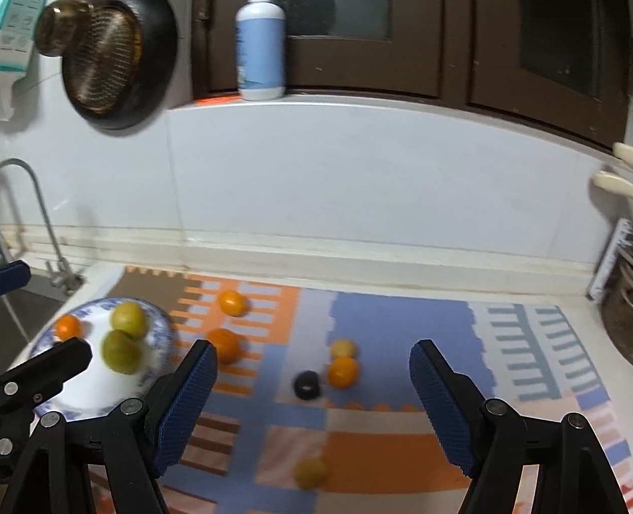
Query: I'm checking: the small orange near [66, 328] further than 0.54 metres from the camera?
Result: No.
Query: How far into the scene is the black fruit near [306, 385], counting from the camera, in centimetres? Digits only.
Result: 27.4
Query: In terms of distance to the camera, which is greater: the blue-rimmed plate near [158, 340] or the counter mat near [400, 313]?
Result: counter mat
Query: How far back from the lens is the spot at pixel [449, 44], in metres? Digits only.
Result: 0.327
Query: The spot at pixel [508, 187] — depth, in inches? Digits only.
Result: 14.2
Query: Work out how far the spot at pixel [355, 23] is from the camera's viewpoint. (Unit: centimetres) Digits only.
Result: 33.9
